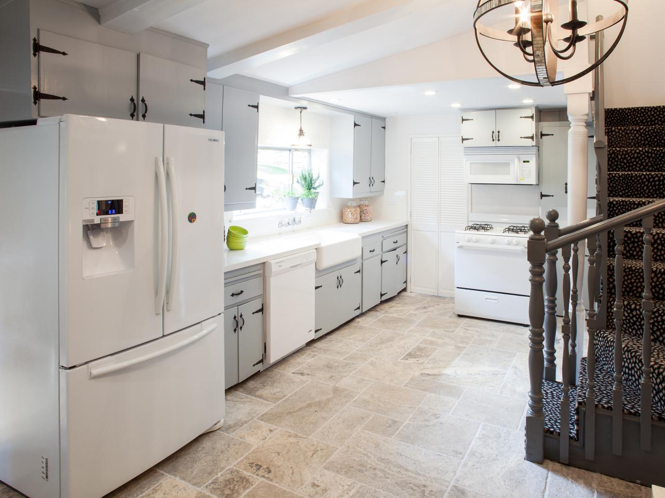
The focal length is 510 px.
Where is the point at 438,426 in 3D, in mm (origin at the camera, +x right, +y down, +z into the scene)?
(639, 1074, 3059)

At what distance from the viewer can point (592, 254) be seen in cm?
247

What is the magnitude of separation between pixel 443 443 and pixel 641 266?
1498 millimetres

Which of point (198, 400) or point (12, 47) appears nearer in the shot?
point (12, 47)

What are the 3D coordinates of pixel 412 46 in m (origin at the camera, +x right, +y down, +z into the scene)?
(0.64, -1.62, 4.04)

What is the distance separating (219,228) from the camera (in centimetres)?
286

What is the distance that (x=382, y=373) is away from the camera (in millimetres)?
3865

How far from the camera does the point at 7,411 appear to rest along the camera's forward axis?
2.44 metres

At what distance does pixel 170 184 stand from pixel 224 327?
1205mm

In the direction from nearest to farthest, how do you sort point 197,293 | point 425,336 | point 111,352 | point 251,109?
1. point 111,352
2. point 197,293
3. point 251,109
4. point 425,336

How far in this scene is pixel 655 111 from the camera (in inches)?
144

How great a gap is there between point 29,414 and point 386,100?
3.97m

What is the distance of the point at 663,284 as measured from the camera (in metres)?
2.73

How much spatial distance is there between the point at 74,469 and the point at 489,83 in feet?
12.3

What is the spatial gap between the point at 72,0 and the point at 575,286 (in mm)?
2861

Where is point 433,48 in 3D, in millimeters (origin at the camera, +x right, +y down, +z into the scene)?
(796, -1587, 4004)

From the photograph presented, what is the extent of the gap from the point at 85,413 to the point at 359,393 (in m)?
1.85

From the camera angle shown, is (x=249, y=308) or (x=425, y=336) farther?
(x=425, y=336)

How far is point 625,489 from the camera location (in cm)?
233

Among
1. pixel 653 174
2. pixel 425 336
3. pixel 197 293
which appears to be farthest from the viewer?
pixel 425 336

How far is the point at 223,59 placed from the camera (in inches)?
136

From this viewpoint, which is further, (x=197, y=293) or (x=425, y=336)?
(x=425, y=336)

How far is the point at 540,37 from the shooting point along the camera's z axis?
5.73ft
